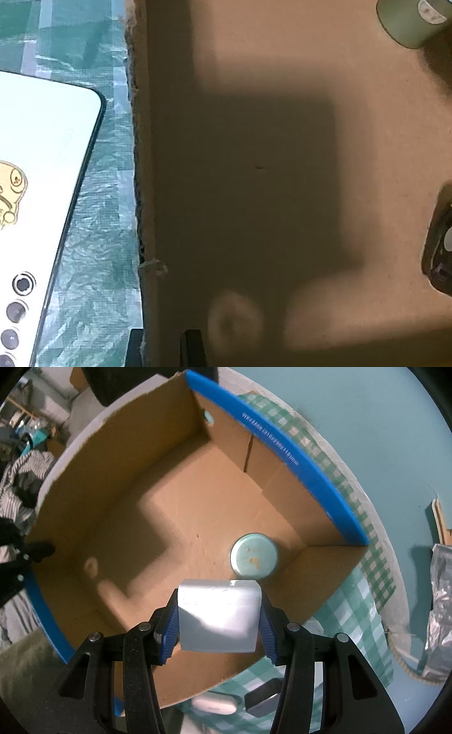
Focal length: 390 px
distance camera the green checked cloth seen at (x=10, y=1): The green checked cloth seen at (x=10, y=1) sits 19.3 cm from the camera.
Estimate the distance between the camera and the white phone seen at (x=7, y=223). From the lens, the white phone seen at (x=7, y=223) is about 17.3 cm away.
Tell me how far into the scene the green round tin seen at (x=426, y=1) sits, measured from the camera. The z-distance from the camera to the green round tin seen at (x=426, y=1) is 19.2 cm.
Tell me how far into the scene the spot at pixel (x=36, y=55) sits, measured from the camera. Relative to the camera, the spot at pixel (x=36, y=55) sits at a depth of 19.1 cm.
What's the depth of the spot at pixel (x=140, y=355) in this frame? The scene depth at the spot at pixel (x=140, y=355) is 9.6 cm.
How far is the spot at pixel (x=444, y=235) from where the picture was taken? The spot at pixel (x=444, y=235) is at a depth of 20.2 cm.
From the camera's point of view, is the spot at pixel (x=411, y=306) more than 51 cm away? no
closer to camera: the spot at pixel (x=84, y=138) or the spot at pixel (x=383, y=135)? Checking the spot at pixel (x=84, y=138) against the spot at pixel (x=383, y=135), the one with less depth is the spot at pixel (x=84, y=138).
